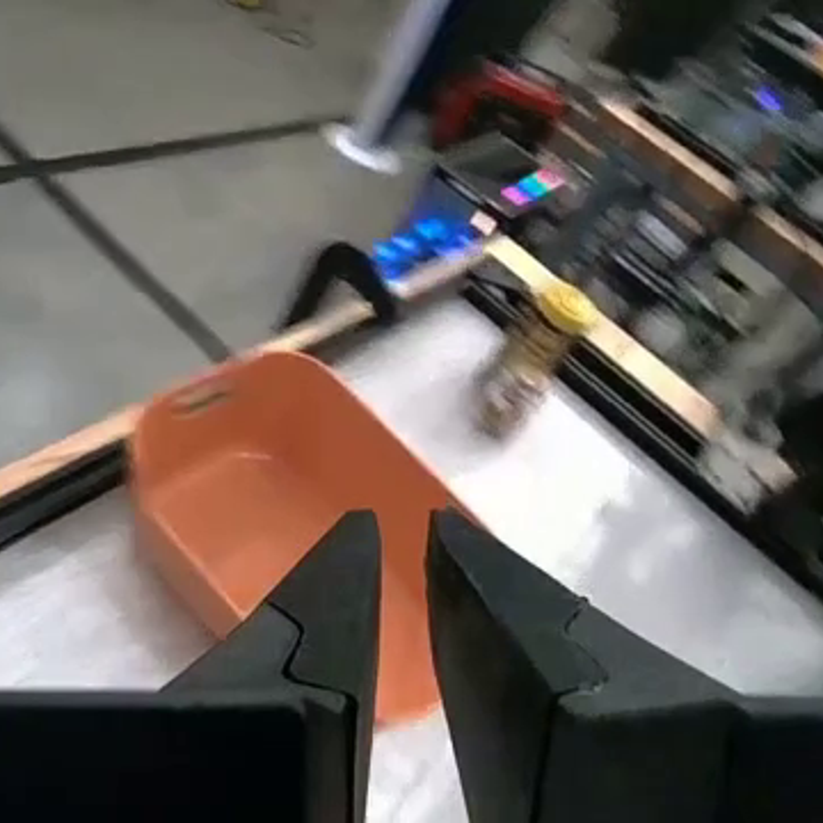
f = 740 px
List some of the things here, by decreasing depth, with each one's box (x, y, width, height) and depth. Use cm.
- jar with yellow lid: [478, 281, 121, 156], 59.1 cm
- orange plastic bin: [130, 352, 332, 370], 47.3 cm

